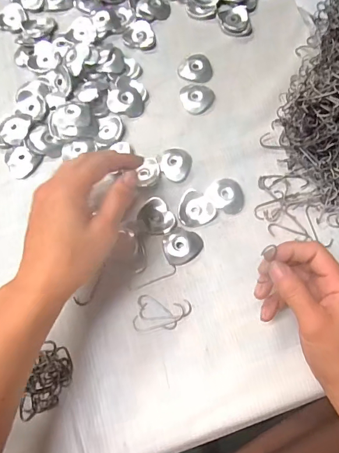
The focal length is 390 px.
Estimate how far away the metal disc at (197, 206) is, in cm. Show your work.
Endpoints: (178, 209), (217, 209)
True span ≈ 3.8 cm
Span in the image = 217 − 178 = 39 px
Depth = focal length × true span / span in the image = 390 × 3.8 / 39 = 38.0 cm
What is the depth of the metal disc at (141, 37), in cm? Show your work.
Endpoints: (123, 35), (155, 35)
True span ≈ 3.7 cm
Span in the image = 155 − 123 = 32 px
Depth = focal length × true span / span in the image = 390 × 3.7 / 32 = 45.1 cm
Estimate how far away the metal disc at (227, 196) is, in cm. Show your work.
Endpoints: (205, 195), (243, 195)
True span ≈ 3.8 cm
Span in the image = 243 − 205 = 38 px
Depth = focal length × true span / span in the image = 390 × 3.8 / 38 = 39.0 cm
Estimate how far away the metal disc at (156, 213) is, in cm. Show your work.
Endpoints: (145, 200), (168, 232)
True span ≈ 3.7 cm
Span in the image = √((168 − 145)² + (232 − 200)²) = 39 px
Depth = focal length × true span / span in the image = 390 × 3.7 / 39 = 37.0 cm
